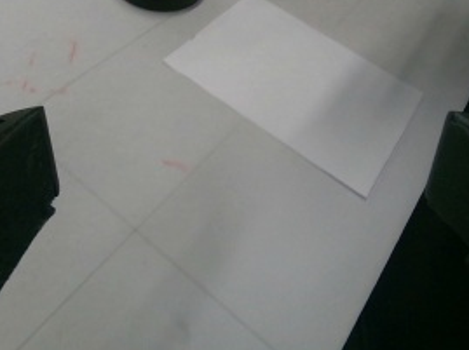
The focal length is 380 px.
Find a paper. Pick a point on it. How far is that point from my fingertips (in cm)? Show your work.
Where the fingertips would meet: pixel (233, 140), depth ≈ 10.8 cm
Paper: pixel (299, 84), depth ≈ 25.0 cm
Ahead = object depth − fingertip depth = 25.0 − 10.8 = 14.2 cm
Right of the fingertips ≈ 5.0 cm
Down from the fingertips ≈ -4.3 cm
Total distance = √(ahead² + right² + down²) = √(14.2² + 5.0² + (-4.3)²) = 15.7 cm
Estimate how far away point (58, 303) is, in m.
0.161
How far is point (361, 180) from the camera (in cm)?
21.8
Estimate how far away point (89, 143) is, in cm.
20.4
